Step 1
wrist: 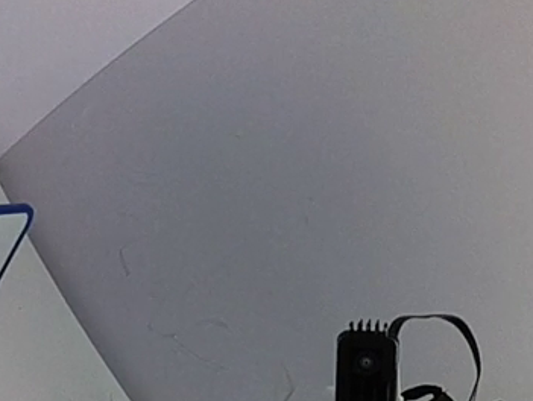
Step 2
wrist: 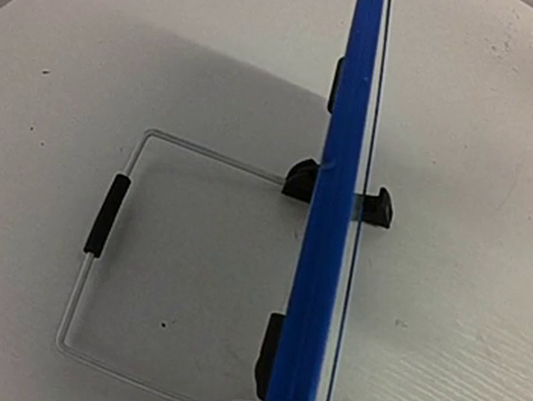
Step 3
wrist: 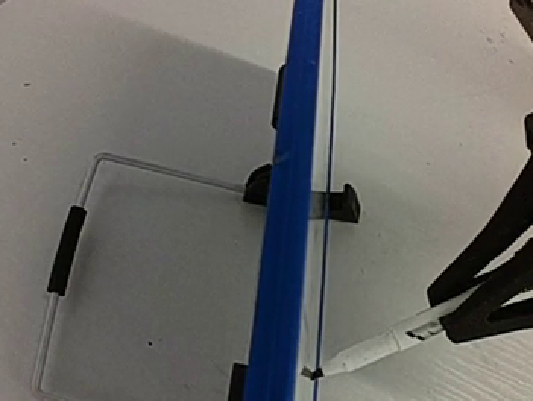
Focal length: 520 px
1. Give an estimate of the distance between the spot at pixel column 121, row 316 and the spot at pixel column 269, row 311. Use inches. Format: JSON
{"answer_in": 9.7}
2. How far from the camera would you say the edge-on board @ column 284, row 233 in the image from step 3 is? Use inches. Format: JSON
{"answer_in": 2.7}
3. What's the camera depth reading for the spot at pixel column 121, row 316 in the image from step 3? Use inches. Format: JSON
{"answer_in": 11.3}
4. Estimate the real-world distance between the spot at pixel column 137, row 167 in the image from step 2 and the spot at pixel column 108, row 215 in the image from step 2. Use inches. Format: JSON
{"answer_in": 1.8}
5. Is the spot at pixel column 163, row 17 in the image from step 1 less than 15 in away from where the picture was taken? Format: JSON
{"answer": false}
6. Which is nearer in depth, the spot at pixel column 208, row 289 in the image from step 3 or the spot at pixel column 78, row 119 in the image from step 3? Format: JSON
{"answer": "spot at pixel column 208, row 289 in the image from step 3"}
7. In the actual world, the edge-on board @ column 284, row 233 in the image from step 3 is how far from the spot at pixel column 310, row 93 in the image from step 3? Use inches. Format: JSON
{"answer_in": 1.0}
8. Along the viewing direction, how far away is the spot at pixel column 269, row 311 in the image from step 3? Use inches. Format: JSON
{"answer_in": 2.4}
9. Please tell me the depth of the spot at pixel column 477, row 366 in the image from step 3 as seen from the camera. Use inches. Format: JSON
{"answer_in": 11.6}
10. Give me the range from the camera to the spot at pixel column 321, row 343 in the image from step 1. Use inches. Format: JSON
{"answer_in": 29.8}
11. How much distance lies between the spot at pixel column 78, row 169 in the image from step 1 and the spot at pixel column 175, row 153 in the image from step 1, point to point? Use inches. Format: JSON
{"answer_in": 7.1}
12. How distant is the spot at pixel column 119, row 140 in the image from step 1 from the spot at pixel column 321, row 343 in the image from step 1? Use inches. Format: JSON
{"answer_in": 18.6}
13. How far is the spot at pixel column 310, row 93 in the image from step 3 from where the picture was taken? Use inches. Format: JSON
{"answer_in": 3.2}
